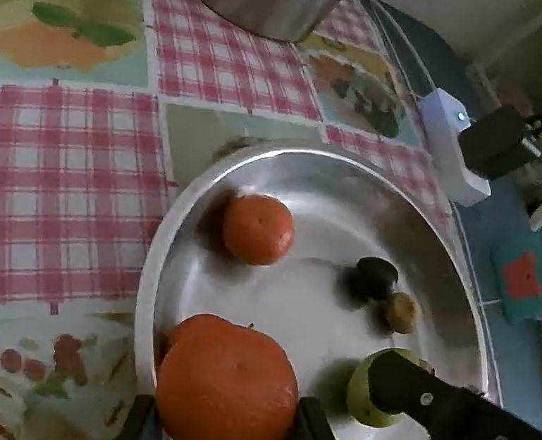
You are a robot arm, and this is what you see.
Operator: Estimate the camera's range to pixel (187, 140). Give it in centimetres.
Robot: 24.1 cm
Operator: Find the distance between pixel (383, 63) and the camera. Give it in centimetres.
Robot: 41.0 cm
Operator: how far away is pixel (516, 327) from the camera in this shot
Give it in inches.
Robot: 14.3 in
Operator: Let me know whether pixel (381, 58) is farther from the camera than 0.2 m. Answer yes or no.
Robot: Yes
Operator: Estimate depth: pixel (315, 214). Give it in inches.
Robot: 10.3 in
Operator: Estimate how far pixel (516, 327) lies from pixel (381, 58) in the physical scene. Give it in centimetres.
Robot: 29.3 cm
